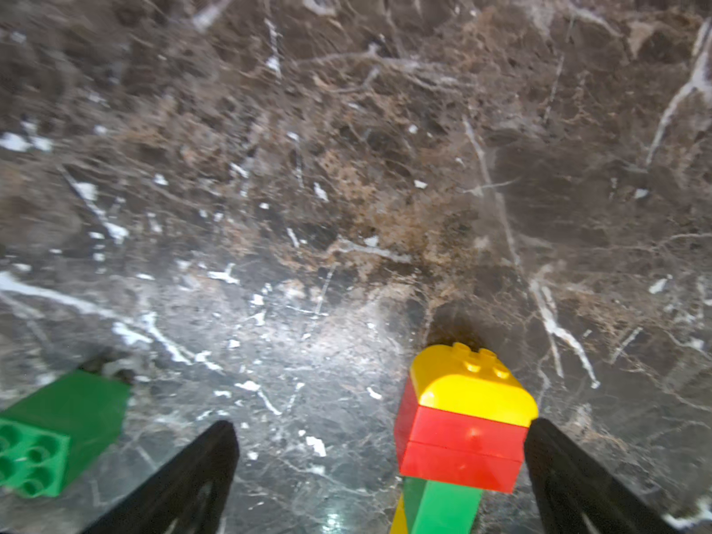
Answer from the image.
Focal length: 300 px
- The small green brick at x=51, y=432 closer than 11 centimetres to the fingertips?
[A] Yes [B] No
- [B] No
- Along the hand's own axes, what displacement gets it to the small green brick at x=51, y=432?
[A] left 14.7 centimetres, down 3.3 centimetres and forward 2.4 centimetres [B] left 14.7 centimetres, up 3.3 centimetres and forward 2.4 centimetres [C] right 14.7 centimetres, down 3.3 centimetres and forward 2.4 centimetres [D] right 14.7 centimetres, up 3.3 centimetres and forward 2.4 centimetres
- [A] left 14.7 centimetres, down 3.3 centimetres and forward 2.4 centimetres
